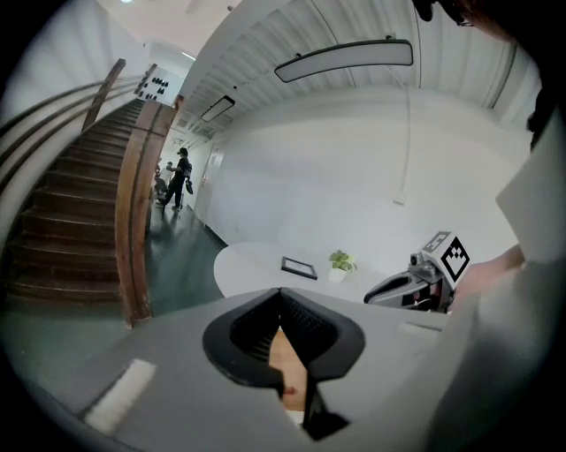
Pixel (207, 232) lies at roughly 2.6 metres from the camera.
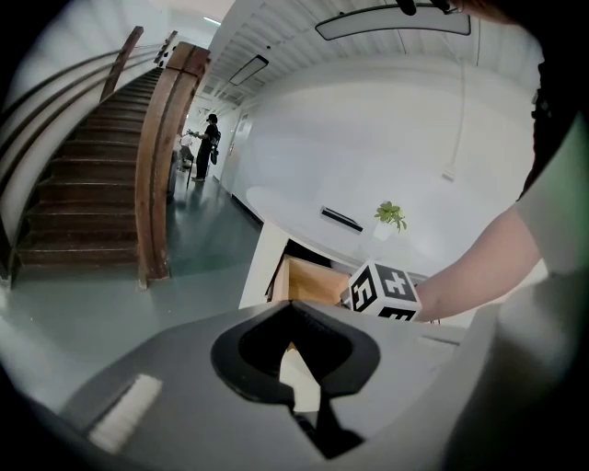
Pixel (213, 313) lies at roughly 0.7 metres from the camera.
